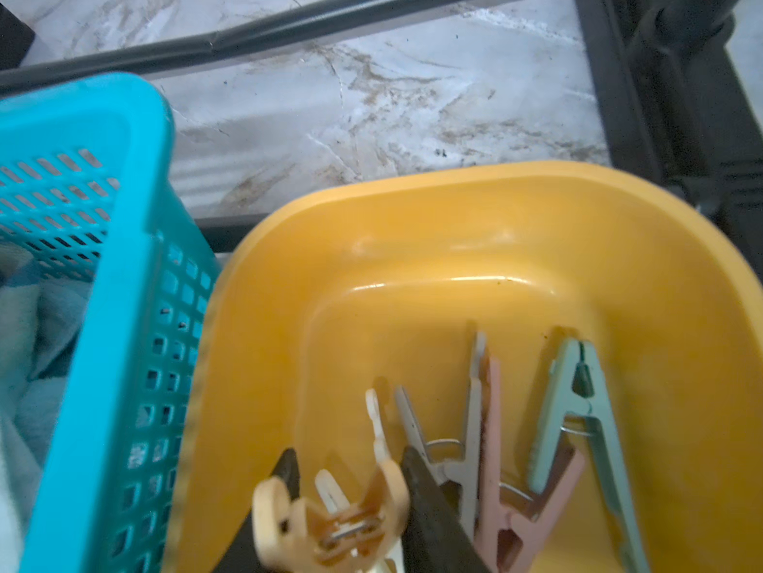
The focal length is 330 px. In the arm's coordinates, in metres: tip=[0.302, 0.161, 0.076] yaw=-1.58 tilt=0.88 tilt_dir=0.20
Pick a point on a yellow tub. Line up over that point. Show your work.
Yellow tub: pixel (543, 251)
Where the gripper would land: (382, 452)
Offset right in the picture ≈ 0.074 m
Offset up in the picture ≈ 0.073 m
Picture right, in the arm's axes = (cos(yaw), sin(yaw)) = (cos(-1.58), sin(-1.58)) = (-0.009, -1.000)
Picture up, in the arm's axes = (-sin(yaw), cos(yaw)) = (1.000, -0.009)
Move = offset right * picture right + offset up * picture up = 0.074 * (-0.009, -1.000) + 0.073 * (1.000, -0.009) = (0.072, -0.075) m
Target = tip + move = (0.302, 0.161) + (0.072, -0.075) = (0.374, 0.086) m
Distance to move = sqrt(0.072^2 + (-0.075)^2) = 0.104 m
Lined up before the move (within 0.02 m)? 0.104 >= 0.02, so no
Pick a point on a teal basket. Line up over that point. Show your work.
Teal basket: pixel (51, 164)
Where the gripper would land: (382, 452)
Offset right in the picture ≈ -0.130 m
Offset up in the picture ≈ 0.107 m
Picture right, in the arm's axes = (cos(yaw), sin(yaw)) = (cos(-1.58), sin(-1.58)) = (-0.009, -1.000)
Picture up, in the arm's axes = (-sin(yaw), cos(yaw)) = (1.000, -0.009)
Move = offset right * picture right + offset up * picture up = -0.130 * (-0.009, -1.000) + 0.107 * (1.000, -0.009) = (0.108, 0.129) m
Target = tip + move = (0.302, 0.161) + (0.108, 0.129) = (0.410, 0.290) m
Distance to move = sqrt(0.108^2 + 0.129^2) = 0.168 m
Lined up before the move (within 0.02 m)? 0.168 >= 0.02, so no
